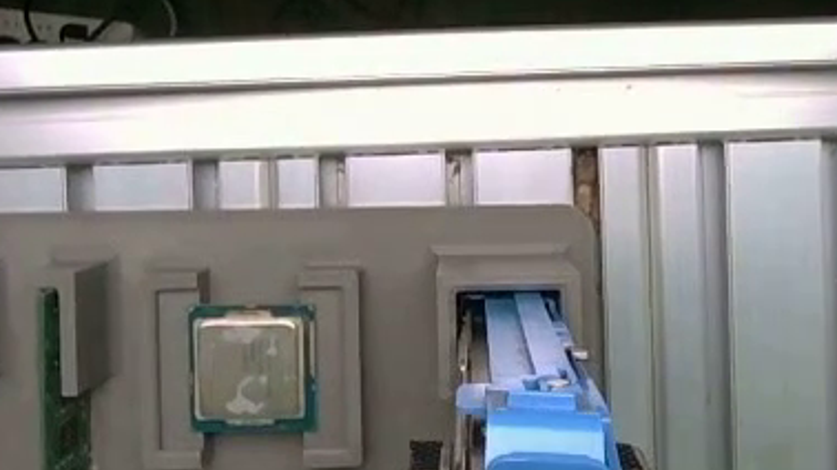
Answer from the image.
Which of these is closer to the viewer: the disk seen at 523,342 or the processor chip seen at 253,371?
The disk.
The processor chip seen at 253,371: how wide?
3.6 centimetres.
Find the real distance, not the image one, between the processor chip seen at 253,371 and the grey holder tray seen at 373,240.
5.1 centimetres.
